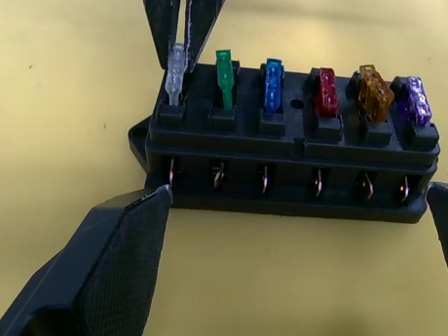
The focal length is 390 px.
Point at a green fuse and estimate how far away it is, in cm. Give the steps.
Location: (224, 56)
Edges: (223, 49), (227, 108)
Size in the image = √((227 − 223)² + (108 − 49)²) = 59 px
Real size ≈ 1.8 cm
Distance from the camera = focal length × real size / size in the image = 390 × 1.8 / 59 = 11.9 cm
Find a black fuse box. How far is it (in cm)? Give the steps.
Location: (288, 162)
Edges: (132, 129), (439, 151)
Size in the image = √((439 − 132)² + (151 − 129)²) = 308 px
Real size ≈ 10.4 cm
Distance from the camera = focal length × real size / size in the image = 390 × 10.4 / 308 = 13.2 cm
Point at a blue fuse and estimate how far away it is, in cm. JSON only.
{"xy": [274, 81], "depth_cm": 12.3}
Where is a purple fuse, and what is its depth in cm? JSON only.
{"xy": [419, 106], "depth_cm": 12.4}
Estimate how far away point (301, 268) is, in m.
0.12
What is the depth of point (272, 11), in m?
0.21
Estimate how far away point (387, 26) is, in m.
0.21
